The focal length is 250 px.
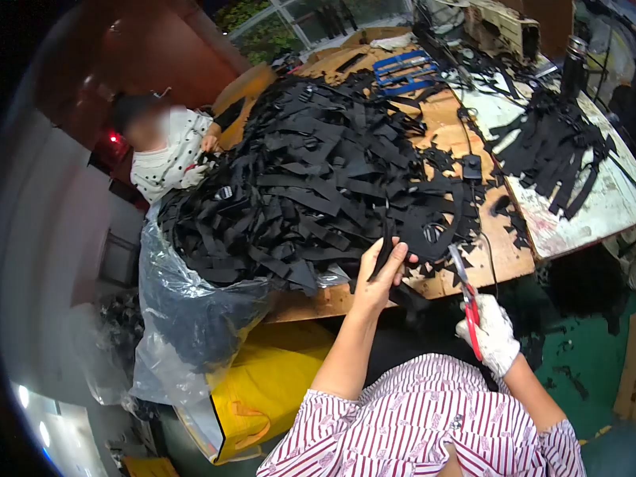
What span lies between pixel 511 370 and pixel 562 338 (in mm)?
916

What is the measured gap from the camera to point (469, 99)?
544 millimetres

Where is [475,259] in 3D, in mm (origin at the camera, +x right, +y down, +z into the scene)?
(317, 41, 422)

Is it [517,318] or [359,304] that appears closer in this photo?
[359,304]

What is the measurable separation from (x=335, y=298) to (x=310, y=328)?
23.90 inches

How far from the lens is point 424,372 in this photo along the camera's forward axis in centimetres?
36.9

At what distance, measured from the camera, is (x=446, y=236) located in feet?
1.447

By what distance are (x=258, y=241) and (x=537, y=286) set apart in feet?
3.851

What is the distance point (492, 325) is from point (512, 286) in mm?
839

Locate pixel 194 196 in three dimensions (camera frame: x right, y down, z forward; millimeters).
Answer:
(-294, -99, 522)

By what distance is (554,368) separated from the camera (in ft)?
1.924

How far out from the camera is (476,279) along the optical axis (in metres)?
0.407

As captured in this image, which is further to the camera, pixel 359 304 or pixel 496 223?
pixel 496 223

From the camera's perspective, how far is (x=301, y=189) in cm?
50.7

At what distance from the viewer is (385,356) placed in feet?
1.550

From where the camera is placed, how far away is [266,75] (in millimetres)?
1908

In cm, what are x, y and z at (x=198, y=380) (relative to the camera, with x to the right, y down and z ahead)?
(-37.2, 40.6, 57.4)

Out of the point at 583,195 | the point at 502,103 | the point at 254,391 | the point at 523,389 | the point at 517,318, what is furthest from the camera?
the point at 517,318

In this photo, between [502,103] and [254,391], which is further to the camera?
[254,391]

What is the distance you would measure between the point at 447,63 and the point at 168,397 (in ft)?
5.330

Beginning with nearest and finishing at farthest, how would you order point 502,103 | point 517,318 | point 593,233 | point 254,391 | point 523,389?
point 523,389 < point 593,233 < point 502,103 < point 254,391 < point 517,318

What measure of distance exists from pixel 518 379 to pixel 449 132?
60.7 centimetres

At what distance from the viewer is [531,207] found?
0.373 metres
